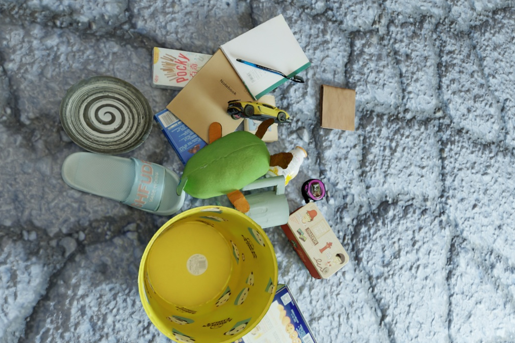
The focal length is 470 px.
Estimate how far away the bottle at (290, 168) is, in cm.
109.8
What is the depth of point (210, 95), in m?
1.049
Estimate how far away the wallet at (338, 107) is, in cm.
120.7
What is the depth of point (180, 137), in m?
1.016
